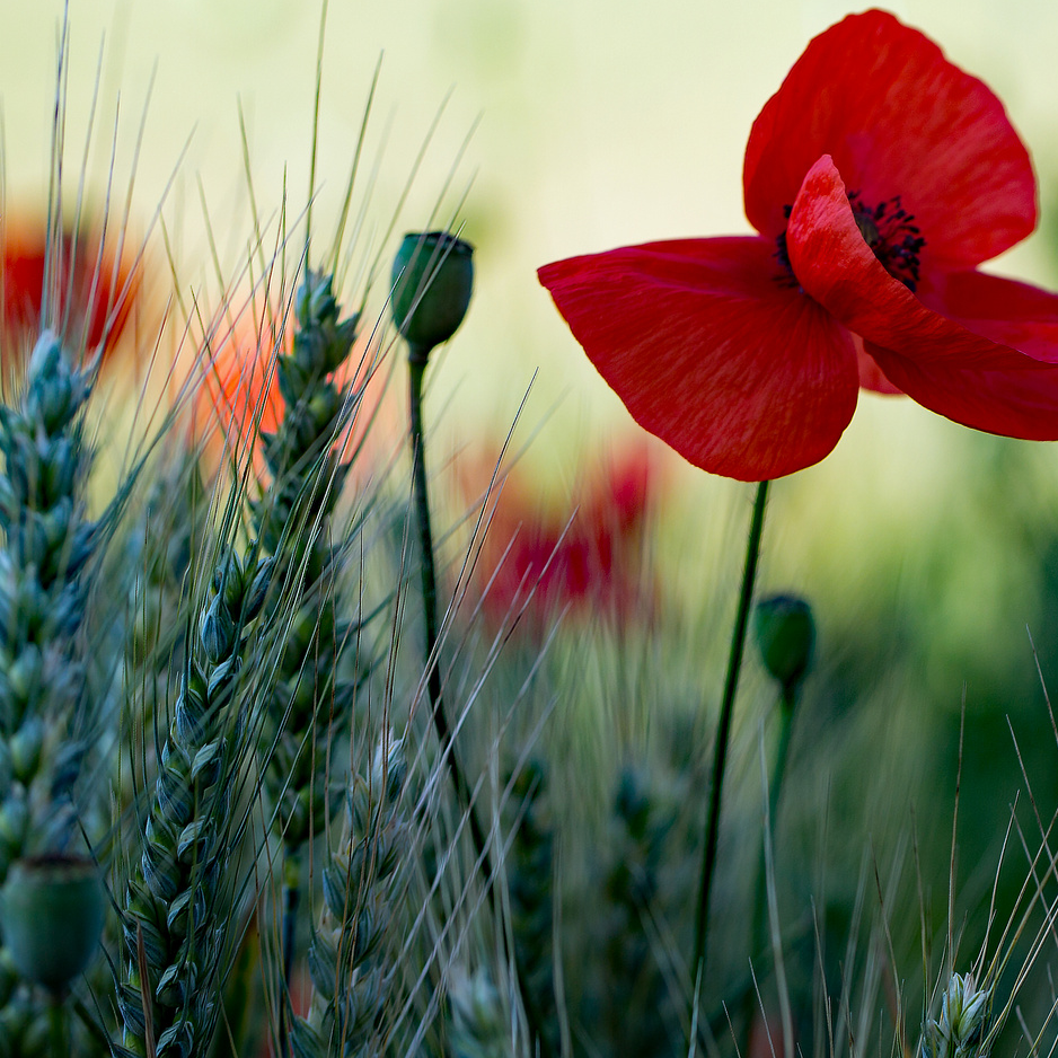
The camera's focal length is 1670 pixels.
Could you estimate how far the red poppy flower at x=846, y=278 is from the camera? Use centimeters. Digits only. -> 22.0
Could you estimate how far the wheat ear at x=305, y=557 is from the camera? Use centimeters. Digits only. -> 21.1
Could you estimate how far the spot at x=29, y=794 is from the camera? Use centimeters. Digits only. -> 17.1
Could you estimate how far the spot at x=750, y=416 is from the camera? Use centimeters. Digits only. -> 21.8
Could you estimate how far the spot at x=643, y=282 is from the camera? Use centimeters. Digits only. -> 22.3
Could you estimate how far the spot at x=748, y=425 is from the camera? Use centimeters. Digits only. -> 21.7
